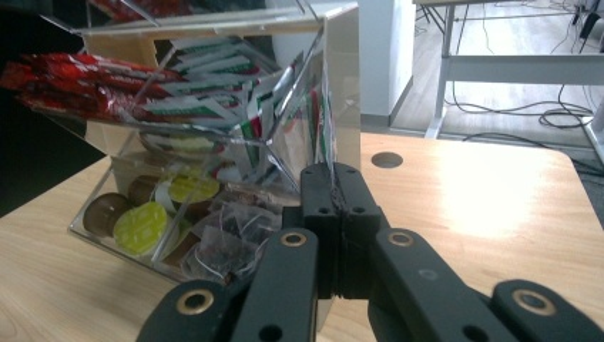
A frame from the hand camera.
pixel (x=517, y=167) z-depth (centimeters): 44.2
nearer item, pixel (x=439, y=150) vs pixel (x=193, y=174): pixel (x=193, y=174)
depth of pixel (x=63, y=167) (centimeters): 101.9
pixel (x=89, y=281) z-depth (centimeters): 36.4
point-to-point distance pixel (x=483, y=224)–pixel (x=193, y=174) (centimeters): 33.6
